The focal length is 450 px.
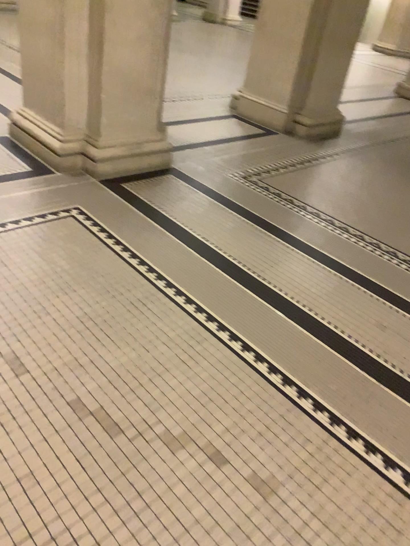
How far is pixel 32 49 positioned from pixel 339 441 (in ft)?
10.6

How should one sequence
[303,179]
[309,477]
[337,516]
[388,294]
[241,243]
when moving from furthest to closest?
[303,179] > [241,243] > [388,294] > [309,477] > [337,516]

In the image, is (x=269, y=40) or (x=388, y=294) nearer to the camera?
(x=388, y=294)

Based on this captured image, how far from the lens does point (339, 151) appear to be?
4859 millimetres

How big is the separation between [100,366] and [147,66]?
231 centimetres

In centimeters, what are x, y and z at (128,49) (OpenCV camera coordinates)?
(-51, -147, 306)

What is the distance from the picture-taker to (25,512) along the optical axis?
133 centimetres

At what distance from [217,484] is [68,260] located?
1.42 m

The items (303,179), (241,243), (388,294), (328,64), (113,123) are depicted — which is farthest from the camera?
(328,64)

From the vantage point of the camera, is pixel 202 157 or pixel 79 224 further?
pixel 202 157

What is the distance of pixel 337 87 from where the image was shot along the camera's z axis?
4.91 meters

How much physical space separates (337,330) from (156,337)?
91 cm

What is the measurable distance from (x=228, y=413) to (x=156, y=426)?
0.29m

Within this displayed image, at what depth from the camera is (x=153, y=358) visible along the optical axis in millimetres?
1921

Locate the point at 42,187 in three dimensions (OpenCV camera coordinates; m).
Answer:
(-1.10, -0.54, 3.08)

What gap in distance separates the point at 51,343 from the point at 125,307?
1.32 ft

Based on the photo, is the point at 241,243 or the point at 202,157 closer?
the point at 241,243

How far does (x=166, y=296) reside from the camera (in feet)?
7.51

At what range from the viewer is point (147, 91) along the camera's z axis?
335cm

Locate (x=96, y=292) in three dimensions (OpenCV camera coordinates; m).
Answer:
(-0.53, 0.12, 2.23)

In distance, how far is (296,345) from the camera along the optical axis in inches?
83.6

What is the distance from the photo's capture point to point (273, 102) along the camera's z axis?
16.3ft

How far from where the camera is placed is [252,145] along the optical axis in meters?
4.56
